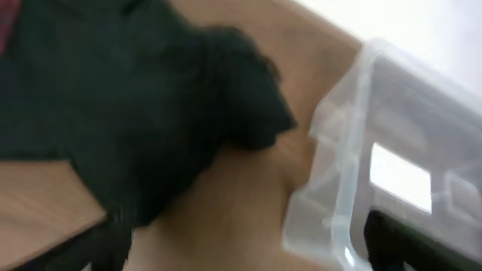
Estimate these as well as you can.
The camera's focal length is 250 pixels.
Would a 10 cm forward shift leave the gripper's fingertips beyond the container seen at (397, 123)?
No.
Would going 10 cm forward leave the gripper's fingertips short of the black garment seen at (134, 87)?
Yes.
If the black garment seen at (134, 87) were picked up and set down at the container seen at (397, 123), which way would it have moved across the image: left or right?
Right.
